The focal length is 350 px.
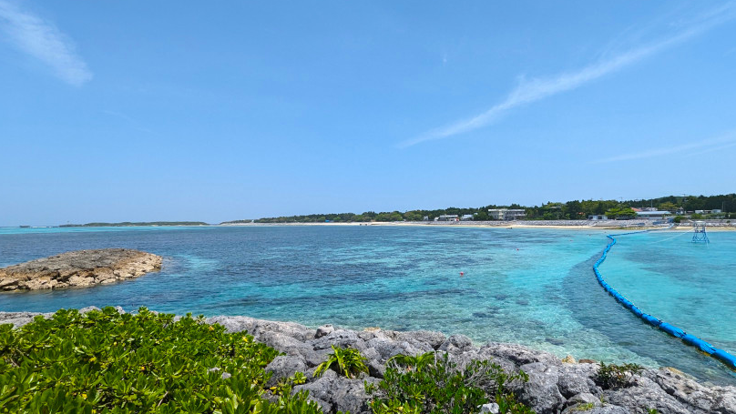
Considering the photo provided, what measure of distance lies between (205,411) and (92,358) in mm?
1897

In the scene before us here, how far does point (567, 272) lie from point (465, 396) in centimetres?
2225

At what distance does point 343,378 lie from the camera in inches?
203

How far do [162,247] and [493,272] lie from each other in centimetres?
5103

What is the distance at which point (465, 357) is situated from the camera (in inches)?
264

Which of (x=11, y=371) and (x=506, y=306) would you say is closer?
(x=11, y=371)

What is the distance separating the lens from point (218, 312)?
51.0ft

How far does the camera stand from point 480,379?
5.19m

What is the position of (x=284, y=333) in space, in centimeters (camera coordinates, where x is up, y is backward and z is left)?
(-334, -908, 213)

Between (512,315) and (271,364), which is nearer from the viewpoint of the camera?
(271,364)

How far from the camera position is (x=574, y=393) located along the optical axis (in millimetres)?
5324

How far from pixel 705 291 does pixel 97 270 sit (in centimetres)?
3590

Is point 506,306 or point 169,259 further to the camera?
point 169,259

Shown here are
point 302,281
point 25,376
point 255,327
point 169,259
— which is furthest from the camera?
point 169,259

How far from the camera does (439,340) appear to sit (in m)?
8.63

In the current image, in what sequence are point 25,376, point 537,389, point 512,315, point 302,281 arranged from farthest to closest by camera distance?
point 302,281, point 512,315, point 537,389, point 25,376

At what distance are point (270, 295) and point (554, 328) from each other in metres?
13.6

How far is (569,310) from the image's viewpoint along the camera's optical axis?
1377 cm

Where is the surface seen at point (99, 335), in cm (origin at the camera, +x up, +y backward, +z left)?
(-161, -443, 328)

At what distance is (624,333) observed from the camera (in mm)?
10859

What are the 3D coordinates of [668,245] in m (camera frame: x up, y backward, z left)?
(-4.56, -37.78, -34.43)

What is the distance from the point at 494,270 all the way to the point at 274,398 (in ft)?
73.2

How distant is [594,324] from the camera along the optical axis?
11930mm
